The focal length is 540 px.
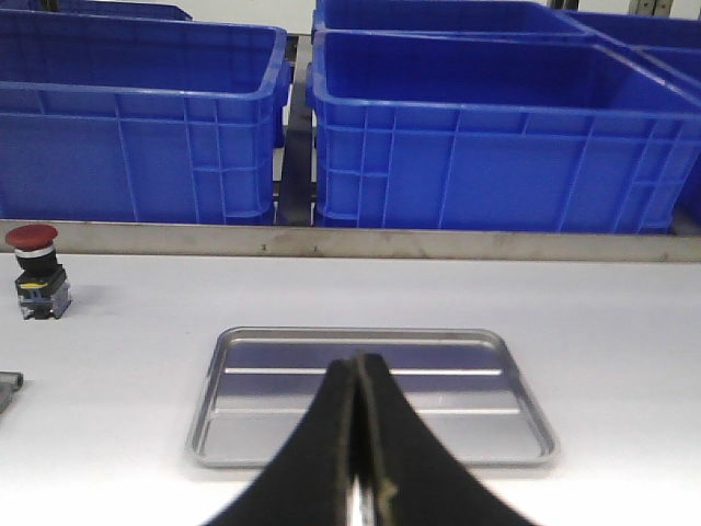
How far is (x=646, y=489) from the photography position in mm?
338

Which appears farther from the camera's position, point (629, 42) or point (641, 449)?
point (629, 42)

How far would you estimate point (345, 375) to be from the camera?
0.103m

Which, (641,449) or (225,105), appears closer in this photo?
(641,449)

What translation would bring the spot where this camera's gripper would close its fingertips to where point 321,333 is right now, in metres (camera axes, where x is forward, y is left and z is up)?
(0.343, 0.025, -0.039)

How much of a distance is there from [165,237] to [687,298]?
0.550m

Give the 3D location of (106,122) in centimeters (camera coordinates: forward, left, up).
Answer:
(52.7, 23.3, 12.4)

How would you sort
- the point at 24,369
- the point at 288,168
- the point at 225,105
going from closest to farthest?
the point at 24,369 < the point at 225,105 < the point at 288,168

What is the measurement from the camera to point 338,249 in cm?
60.8

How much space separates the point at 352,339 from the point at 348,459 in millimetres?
386

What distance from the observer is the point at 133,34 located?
0.769 m

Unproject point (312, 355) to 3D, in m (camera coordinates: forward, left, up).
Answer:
(0.441, 0.028, -0.086)

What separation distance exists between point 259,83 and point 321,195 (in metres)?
0.296

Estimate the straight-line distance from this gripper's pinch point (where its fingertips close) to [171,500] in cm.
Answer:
25.0

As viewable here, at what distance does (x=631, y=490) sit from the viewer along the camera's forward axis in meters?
0.337

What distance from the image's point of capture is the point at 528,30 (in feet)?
3.395

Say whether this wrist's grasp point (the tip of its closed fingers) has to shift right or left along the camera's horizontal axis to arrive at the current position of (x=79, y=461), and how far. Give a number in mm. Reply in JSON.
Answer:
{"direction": "left", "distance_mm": 168}

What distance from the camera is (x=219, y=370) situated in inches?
16.35

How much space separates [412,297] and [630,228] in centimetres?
27.9

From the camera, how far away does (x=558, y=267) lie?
60.9cm

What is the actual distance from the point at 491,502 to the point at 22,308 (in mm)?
498

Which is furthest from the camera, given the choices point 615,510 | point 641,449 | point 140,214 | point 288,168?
point 288,168

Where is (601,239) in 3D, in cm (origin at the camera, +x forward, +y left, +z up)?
(61.5, -28.8, 1.2)

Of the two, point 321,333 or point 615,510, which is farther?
point 321,333

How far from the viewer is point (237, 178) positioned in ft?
1.862

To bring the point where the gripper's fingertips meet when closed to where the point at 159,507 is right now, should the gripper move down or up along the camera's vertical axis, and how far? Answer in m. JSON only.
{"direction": "down", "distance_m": 0.114}

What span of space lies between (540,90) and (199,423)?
0.714 meters
